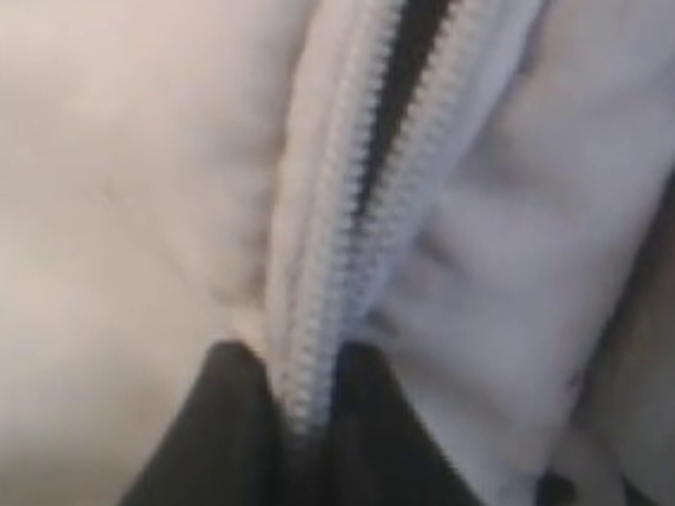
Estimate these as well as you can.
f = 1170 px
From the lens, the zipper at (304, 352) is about 4.3 inches away.
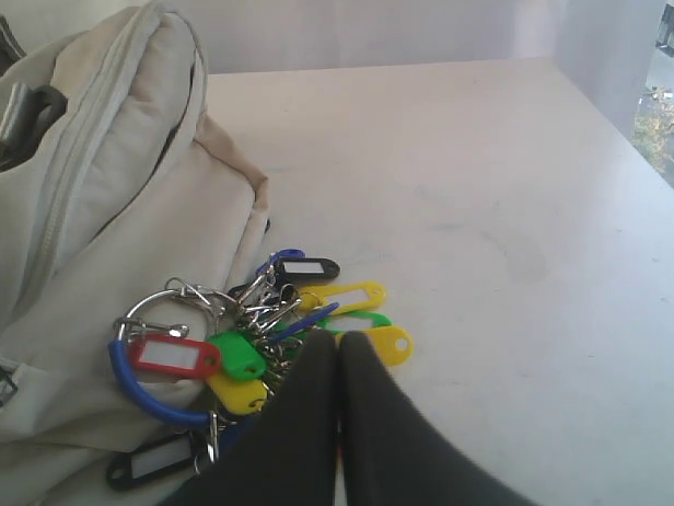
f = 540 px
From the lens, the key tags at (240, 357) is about 11.8 inches away.
